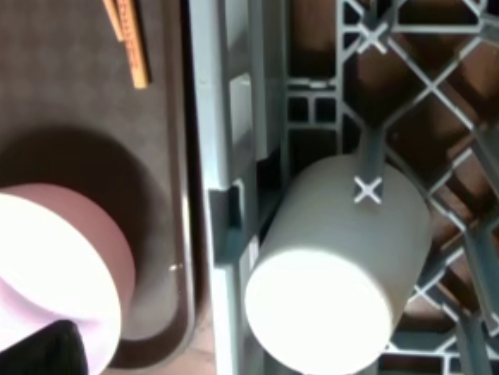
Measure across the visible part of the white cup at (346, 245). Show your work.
Actual size ~ 9.0 cm
Opposite edges: (291, 367), (384, 164)
Size in the image = sqrt((384 - 291)**2 + (367 - 164)**2) = 223 px
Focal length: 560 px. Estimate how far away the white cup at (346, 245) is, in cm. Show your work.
Depth = focal length * actual size / size in the image = 560 * 9.0 / 223 = 22.6 cm
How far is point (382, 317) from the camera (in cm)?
20.9
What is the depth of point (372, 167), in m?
0.23
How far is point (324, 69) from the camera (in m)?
0.28
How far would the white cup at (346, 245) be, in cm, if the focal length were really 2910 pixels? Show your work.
Depth = focal length * actual size / size in the image = 2910 * 9.0 / 223 = 117.4 cm
